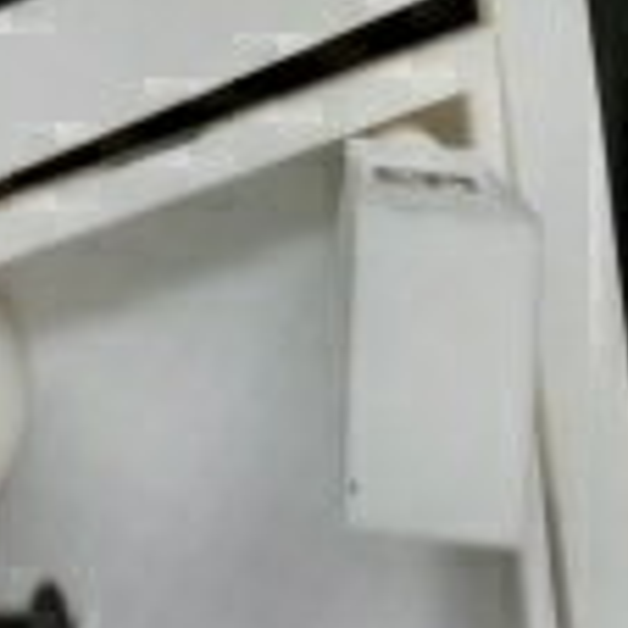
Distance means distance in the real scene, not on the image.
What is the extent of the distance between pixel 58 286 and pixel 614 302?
13.8 centimetres

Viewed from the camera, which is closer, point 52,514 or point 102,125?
point 102,125

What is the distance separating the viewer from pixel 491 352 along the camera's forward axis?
13.9cm

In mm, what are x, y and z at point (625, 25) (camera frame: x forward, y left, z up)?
(222, -81, 42)

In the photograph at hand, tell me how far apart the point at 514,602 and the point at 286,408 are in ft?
0.224

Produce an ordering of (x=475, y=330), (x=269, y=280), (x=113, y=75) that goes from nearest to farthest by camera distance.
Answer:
1. (x=475, y=330)
2. (x=113, y=75)
3. (x=269, y=280)

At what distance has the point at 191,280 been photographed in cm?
23.0

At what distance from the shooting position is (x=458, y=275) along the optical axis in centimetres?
13.8

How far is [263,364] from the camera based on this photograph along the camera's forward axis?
232 millimetres

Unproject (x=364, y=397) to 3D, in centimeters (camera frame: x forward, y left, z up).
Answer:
(14.1, -0.8, -0.8)

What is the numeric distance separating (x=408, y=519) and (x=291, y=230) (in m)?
0.093

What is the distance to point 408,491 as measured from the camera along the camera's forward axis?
142 millimetres

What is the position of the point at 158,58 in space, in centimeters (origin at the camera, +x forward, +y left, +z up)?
(19.9, 3.5, 3.2)

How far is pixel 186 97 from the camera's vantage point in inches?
7.91

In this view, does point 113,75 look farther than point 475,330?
Yes

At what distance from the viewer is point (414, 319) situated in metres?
0.139

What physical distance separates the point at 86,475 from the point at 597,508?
0.130 m

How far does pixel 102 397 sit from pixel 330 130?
2.99 inches

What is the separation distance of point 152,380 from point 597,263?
0.373ft

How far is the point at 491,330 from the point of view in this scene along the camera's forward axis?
13.9 cm

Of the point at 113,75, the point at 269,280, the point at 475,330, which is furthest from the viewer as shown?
the point at 269,280

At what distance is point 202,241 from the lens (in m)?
0.229

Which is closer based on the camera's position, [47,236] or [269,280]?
[47,236]
